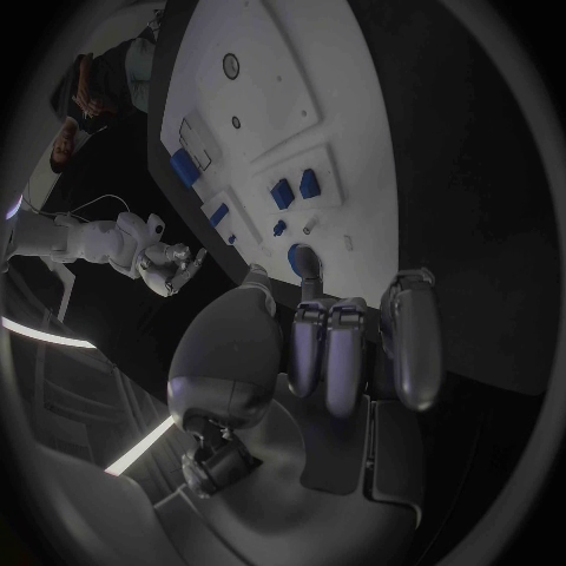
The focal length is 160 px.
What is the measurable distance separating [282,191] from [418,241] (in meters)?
0.150

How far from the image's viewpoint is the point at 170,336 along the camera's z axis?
3.569ft

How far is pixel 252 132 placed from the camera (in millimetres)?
137

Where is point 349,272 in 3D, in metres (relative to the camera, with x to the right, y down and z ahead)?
(0.094, -0.012, 0.220)

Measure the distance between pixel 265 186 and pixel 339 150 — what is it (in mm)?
100

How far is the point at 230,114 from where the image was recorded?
0.431ft

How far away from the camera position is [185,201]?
410 mm

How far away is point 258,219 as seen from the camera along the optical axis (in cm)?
26.1

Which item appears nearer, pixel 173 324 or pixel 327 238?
pixel 327 238

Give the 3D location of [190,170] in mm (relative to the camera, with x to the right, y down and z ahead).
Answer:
(-176, -168, 236)

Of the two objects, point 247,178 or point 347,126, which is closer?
point 347,126

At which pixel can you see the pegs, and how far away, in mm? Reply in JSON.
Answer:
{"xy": [281, 195], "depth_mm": 161}

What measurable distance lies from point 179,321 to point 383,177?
4.655 ft

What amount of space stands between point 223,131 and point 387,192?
191 millimetres

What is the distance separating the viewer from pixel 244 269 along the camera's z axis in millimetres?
490

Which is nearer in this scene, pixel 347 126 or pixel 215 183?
pixel 347 126

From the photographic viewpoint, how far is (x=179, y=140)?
0.194 m

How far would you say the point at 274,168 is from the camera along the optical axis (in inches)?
6.23
